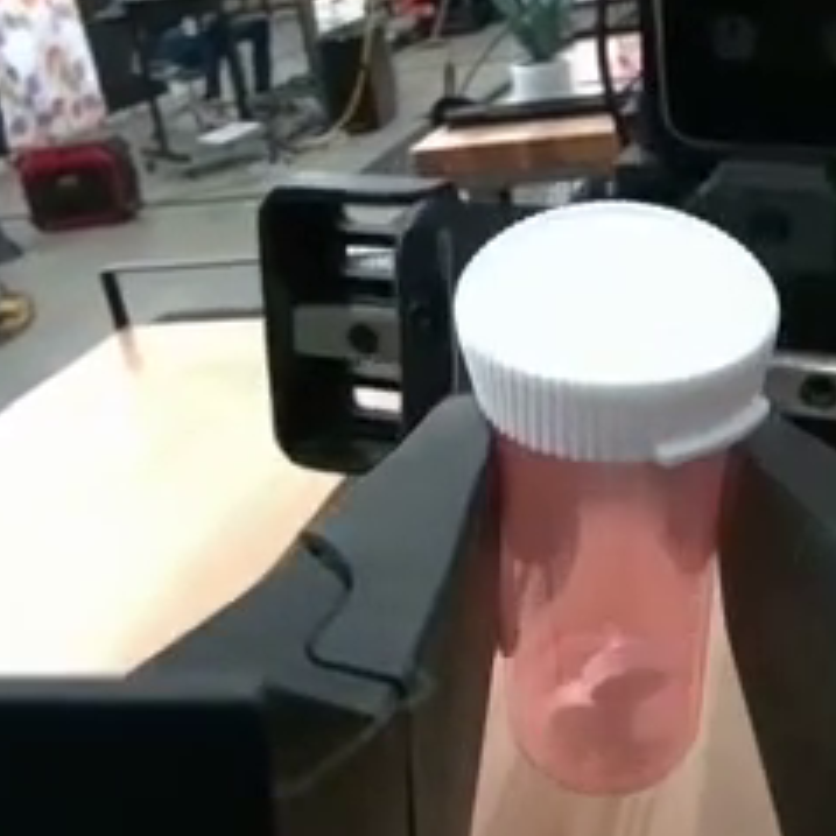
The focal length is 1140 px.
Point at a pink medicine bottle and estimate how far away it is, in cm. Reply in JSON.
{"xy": [610, 302], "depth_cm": 9.3}
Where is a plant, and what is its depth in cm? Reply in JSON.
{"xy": [533, 1], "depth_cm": 195.9}
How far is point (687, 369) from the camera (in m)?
0.09
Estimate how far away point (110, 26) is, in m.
5.30
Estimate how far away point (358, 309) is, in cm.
20.9
